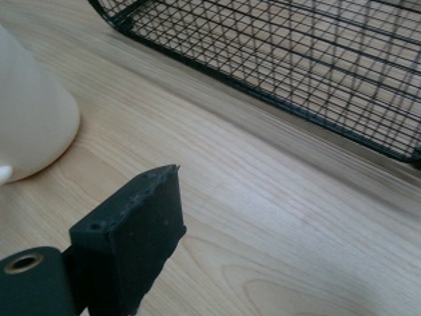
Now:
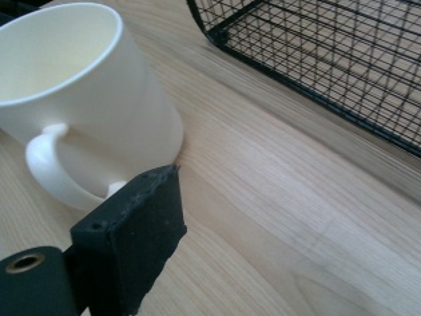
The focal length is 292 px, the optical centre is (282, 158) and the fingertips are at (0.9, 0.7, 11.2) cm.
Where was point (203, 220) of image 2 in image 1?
[97, 196]
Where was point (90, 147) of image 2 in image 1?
out of view
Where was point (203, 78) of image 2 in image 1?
[106, 64]
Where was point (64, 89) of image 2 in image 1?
out of view
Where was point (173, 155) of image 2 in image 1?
[68, 140]
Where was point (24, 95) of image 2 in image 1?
out of view
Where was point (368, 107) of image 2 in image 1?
[287, 90]
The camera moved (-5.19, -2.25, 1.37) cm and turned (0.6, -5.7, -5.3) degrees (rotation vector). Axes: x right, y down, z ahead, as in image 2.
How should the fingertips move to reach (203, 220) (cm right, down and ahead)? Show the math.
Same point in image 1: (97, 196)
Lens distortion: small
Without the rotation = (97, 196) rotated by (-0.6, 5.7, 5.3) degrees = (133, 182)
Disparity in x = 133 - 203 = -70 px
Pixels from centre = 133 - 282 = -149 px
Depth = (focal length * move right - pixels from centre * move ahead) / disparity = (292 * (-5.19) - (-149) * 1.37) / (-70) = (-1515.48 - (-204.13)) / (-70) = -1311.35 / (-70) = 18.7 cm
Right of the camera = (x - centre x) * depth / focal length = (203 - 282) * 18.7 / 292 = -5.1 cm
Down from the camera = (y - centre y) * depth / focal length = (220 - 158) * 18.7 / 292 = 4.0 cm
Offset = (right, down, depth) - fingertips = (-5.1, 4.0, 18.7) - (0.9, 0.7, 11.2) = (-6.0, 3.3, 7.5) cm
Would the fingertips close on that exact spot? no
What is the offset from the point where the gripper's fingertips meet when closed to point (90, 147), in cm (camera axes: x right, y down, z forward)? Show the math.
Same point in image 1: out of view, so can't triangulate
Estimated depth: about 14.8 cm
Right of the camera: about -9.9 cm
Down from the camera: about -0.6 cm
Offset = (right, down, depth) - fingertips = (-9.9, -0.6, 14.8) - (0.9, 0.7, 11.2) = (-10.8, -1.3, 3.6) cm
Would the fingertips close on that exact spot? no
